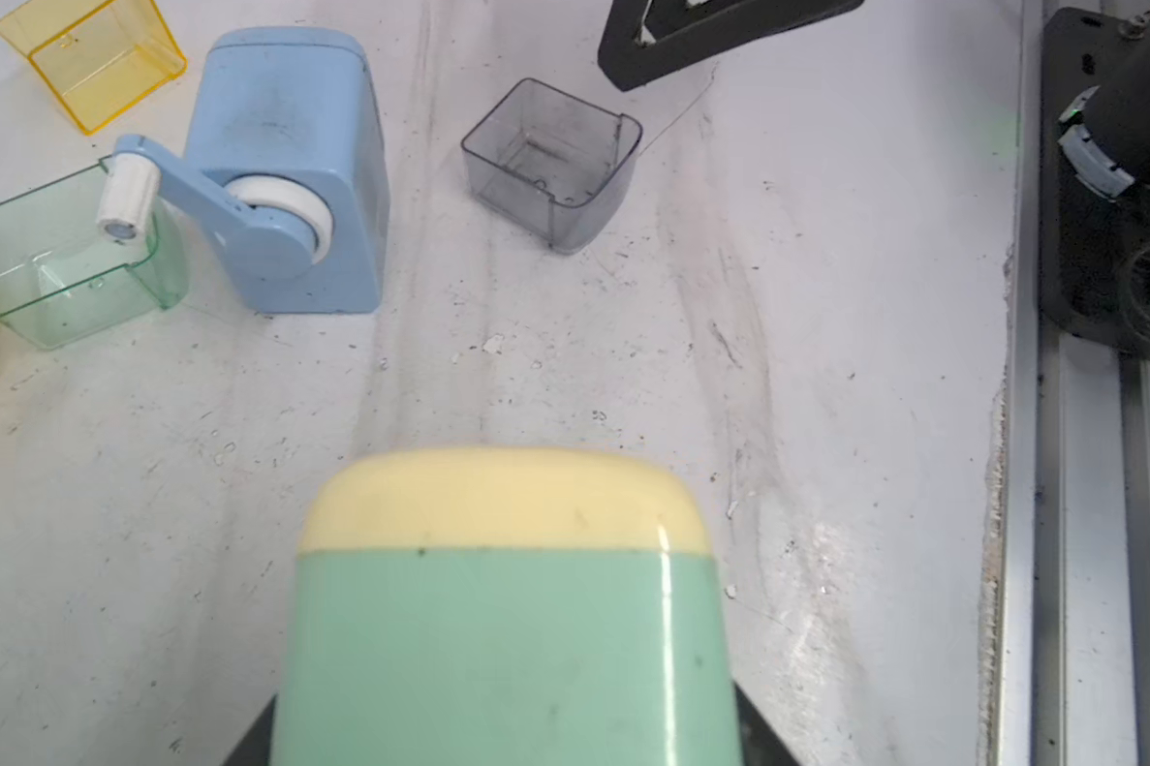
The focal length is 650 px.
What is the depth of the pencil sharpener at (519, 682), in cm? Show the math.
Actual size ≈ 4.8 cm
Edges: (283, 682), (731, 682)
Apparent size = 731 − 283 = 448 px
Distance from the camera = focal length × actual size ÷ apparent size = 650 × 4.8 ÷ 448 = 7.0 cm
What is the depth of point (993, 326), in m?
0.259
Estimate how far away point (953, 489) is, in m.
0.228
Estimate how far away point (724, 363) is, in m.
0.248
